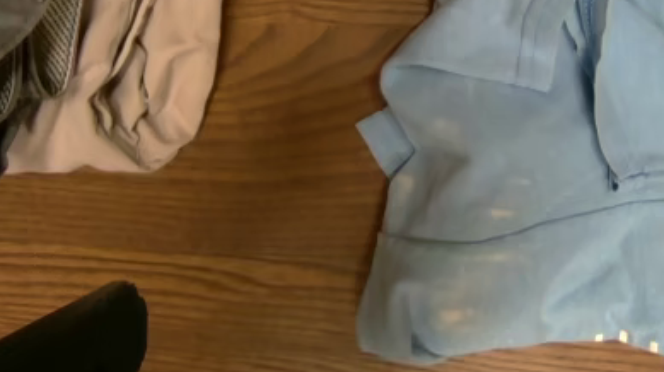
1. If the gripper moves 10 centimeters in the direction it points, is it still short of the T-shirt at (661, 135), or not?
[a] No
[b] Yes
b
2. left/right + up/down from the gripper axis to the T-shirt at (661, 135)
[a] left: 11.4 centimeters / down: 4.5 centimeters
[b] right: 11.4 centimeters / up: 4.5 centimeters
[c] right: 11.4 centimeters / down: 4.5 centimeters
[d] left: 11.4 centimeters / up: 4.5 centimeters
c
